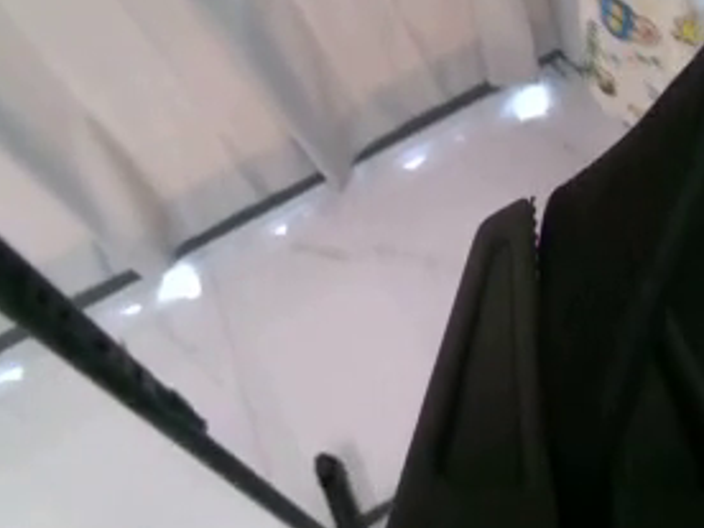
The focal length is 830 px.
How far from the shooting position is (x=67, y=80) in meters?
1.46

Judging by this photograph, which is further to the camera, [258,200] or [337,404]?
[258,200]

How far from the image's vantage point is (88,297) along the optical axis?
5.721 feet

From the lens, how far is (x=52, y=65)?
4.723 ft

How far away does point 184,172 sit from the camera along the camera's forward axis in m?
1.66

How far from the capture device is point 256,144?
1646mm

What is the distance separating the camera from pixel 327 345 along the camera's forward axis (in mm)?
1477

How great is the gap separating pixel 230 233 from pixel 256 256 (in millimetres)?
85

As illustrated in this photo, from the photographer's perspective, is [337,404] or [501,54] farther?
[501,54]

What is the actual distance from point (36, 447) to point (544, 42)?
48.05 inches

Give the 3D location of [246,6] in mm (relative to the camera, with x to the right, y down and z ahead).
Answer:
(-171, -434, 1434)

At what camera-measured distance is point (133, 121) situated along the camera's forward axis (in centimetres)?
155.1

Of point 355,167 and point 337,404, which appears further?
point 355,167

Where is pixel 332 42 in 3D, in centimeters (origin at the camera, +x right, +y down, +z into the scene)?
(-2.8, -41.0, 155.3)

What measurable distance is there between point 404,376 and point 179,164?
61.5cm

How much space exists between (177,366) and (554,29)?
3.164ft

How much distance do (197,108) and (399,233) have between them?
43.1cm

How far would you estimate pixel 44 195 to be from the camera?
156.5cm

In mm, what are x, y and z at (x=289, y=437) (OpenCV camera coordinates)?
(-94, 284, 1394)

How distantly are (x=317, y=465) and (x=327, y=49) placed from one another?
755 mm

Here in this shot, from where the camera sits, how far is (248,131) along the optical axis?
162.4 centimetres
